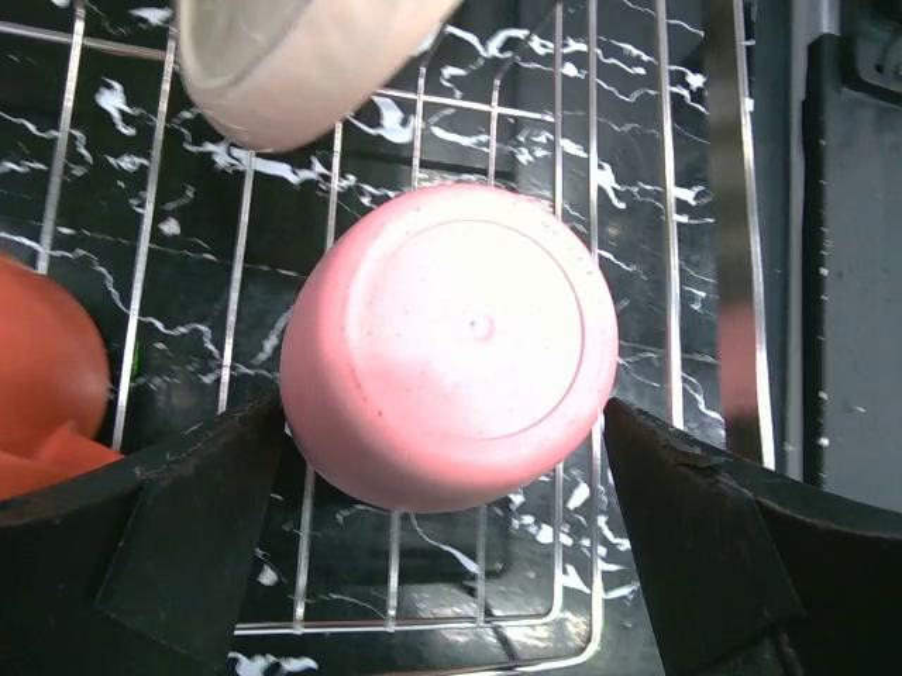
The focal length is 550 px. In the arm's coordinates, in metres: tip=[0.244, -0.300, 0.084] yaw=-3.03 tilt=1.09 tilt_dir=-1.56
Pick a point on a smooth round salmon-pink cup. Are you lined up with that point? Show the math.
Smooth round salmon-pink cup: pixel (448, 348)
Spot straight below the gripper: (446, 414)
Gap right in the picture ≈ -0.011 m
Gap up in the picture ≈ 0.006 m
Picture right, in the arm's axes = (cos(yaw), sin(yaw)) = (cos(-3.03), sin(-3.03)) = (-0.994, -0.111)
Picture up, in the arm's axes = (-sin(yaw), cos(yaw)) = (0.111, -0.994)
Move = gap right × picture right + gap up × picture up = -0.011 × (-0.994, -0.111) + 0.006 × (0.111, -0.994) = (0.012, -0.005) m
Target = tip + move = (0.244, -0.300) + (0.012, -0.005) = (0.256, -0.305) m
Length of the move = √(0.012² + (-0.005)²) = 0.013 m
Lined up (within 0.02 m)? 0.013 < 0.02, so yes
